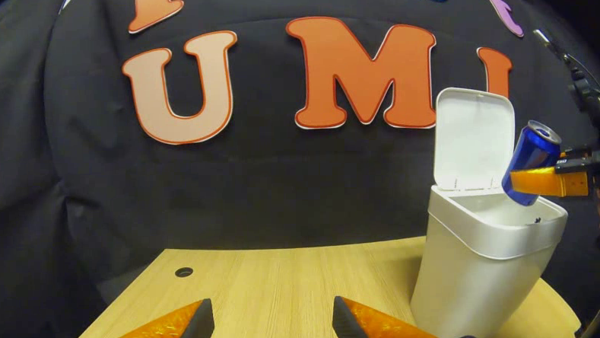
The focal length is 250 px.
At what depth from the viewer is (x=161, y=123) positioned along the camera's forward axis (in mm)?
328

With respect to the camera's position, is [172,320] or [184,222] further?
[184,222]

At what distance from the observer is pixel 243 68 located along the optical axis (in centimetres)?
30.8

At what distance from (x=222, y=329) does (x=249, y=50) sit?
0.415m

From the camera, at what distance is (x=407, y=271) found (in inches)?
12.60

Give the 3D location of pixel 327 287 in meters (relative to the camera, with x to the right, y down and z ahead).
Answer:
(0.043, 0.186, 0.303)

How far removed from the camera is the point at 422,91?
0.998ft

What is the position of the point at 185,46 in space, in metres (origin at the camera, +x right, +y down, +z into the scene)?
(-0.159, -0.216, 0.292)

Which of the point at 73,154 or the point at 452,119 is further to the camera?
the point at 73,154

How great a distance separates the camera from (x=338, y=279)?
320 mm

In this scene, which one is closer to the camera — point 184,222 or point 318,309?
point 318,309

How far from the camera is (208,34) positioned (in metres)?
0.288

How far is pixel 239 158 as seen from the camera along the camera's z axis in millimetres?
353

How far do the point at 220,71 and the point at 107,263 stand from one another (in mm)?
484

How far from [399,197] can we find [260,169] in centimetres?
22.7

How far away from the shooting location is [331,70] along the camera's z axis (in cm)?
30.2

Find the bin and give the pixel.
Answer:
(485, 262)

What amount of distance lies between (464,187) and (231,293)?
0.330 m
